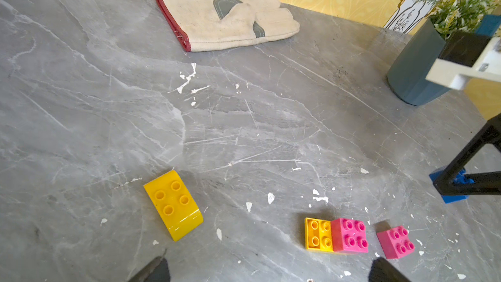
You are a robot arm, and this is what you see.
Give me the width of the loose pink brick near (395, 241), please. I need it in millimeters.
about 36 millimeters

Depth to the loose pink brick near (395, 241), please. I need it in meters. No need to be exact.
about 0.26 meters

